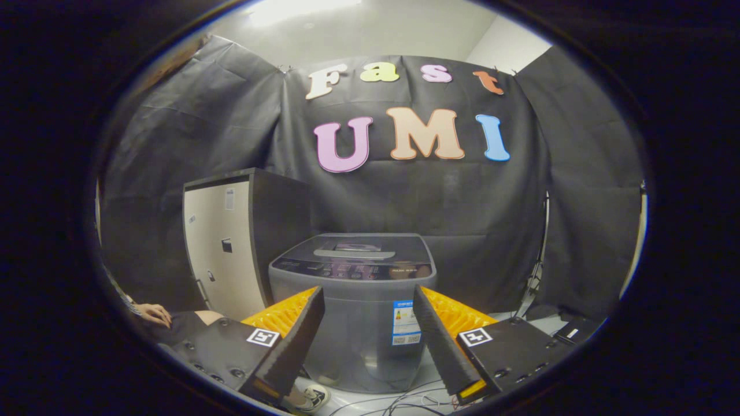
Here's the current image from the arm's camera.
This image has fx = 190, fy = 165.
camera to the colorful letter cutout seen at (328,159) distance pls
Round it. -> 0.84 m
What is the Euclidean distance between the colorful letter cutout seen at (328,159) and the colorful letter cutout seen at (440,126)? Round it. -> 0.55 m
